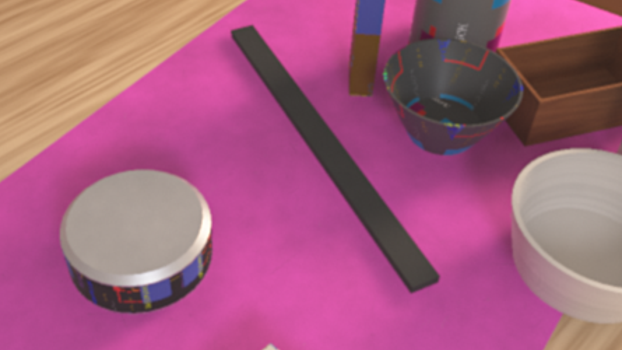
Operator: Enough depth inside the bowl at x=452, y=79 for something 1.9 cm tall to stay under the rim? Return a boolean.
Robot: true
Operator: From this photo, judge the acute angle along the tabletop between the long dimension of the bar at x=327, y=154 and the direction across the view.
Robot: roughly 63°
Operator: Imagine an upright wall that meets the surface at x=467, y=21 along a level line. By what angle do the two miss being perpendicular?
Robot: roughly 90°
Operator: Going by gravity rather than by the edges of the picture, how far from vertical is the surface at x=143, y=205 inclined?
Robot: roughly 90°
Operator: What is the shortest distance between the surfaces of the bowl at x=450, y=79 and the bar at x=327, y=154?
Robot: roughly 4.1 cm
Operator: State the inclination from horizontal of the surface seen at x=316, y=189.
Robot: roughly 0°
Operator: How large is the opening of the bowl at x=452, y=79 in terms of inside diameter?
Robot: roughly 8.8 cm
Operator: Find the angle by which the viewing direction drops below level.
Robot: roughly 47°
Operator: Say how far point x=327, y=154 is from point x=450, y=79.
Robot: roughly 11.0 cm
